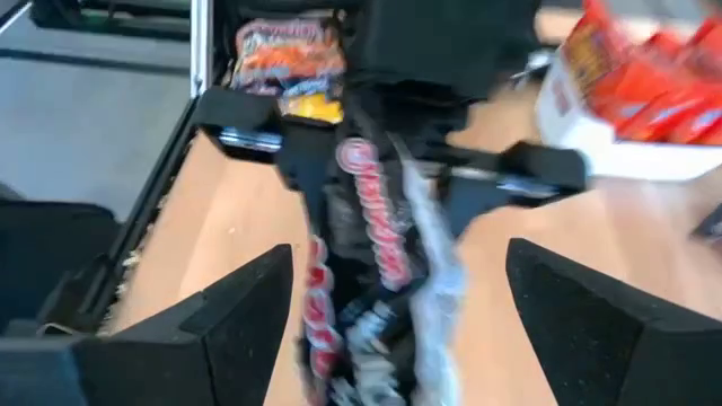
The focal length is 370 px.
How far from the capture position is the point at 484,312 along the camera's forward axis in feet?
1.077

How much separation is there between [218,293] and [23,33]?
2326mm

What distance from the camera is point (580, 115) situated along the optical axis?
0.379 m

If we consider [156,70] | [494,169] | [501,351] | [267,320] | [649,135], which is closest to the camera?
[267,320]

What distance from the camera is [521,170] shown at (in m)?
0.161

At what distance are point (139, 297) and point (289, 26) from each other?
1.068ft

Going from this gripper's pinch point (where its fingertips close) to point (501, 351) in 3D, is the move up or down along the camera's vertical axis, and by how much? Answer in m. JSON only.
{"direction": "down", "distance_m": 0.109}

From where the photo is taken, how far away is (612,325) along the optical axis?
2.60 inches

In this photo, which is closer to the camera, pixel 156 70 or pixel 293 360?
pixel 293 360

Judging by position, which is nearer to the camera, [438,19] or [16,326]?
[438,19]

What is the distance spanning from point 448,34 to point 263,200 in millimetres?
295

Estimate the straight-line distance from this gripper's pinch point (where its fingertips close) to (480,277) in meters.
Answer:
0.265

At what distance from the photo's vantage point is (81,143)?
52.40 inches

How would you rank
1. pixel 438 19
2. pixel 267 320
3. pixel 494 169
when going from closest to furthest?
1. pixel 267 320
2. pixel 438 19
3. pixel 494 169

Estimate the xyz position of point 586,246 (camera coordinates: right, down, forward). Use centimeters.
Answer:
(23.3, 4.5, 37.3)

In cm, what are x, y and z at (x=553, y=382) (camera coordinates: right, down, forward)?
(4.5, 4.2, 8.4)

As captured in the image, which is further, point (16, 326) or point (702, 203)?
point (702, 203)

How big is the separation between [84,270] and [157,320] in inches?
12.01

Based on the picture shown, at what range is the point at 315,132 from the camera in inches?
6.44

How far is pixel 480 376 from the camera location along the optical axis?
0.299m

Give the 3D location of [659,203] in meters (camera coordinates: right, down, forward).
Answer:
(0.339, 0.002, 0.410)

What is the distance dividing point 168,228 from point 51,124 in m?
1.449

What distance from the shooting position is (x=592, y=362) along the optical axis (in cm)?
7.1

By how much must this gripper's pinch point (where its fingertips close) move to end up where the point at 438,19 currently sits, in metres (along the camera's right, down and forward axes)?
(0.015, -0.078, 0.010)

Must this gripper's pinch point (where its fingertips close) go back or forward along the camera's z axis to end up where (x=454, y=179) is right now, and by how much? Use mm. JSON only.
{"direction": "forward", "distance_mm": 50}

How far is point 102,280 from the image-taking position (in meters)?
0.318

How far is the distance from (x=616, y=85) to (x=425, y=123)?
0.939ft
